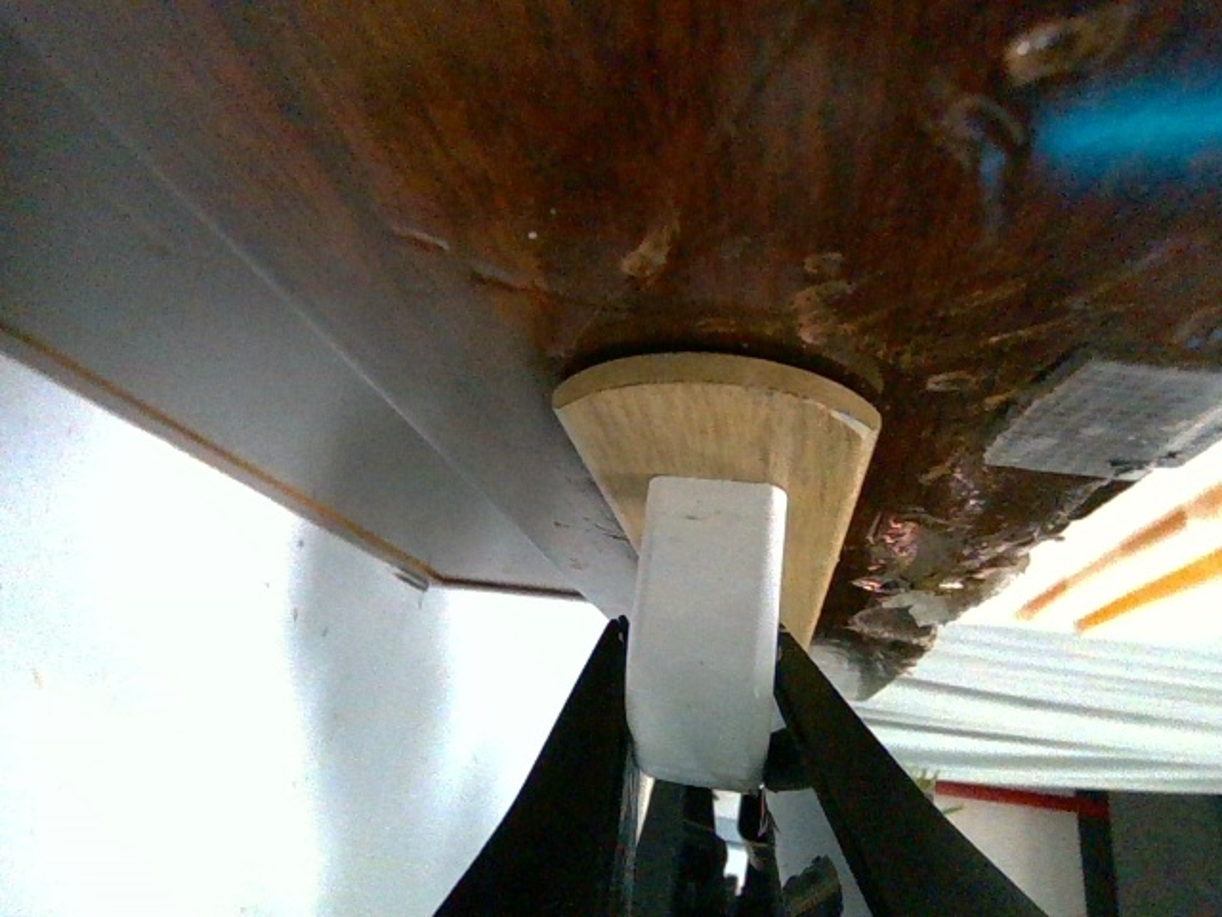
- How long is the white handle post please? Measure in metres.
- about 0.031 metres
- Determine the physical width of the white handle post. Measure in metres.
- about 0.014 metres
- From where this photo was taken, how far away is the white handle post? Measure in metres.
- about 0.072 metres
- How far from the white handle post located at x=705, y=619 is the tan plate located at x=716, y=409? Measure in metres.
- about 0.020 metres
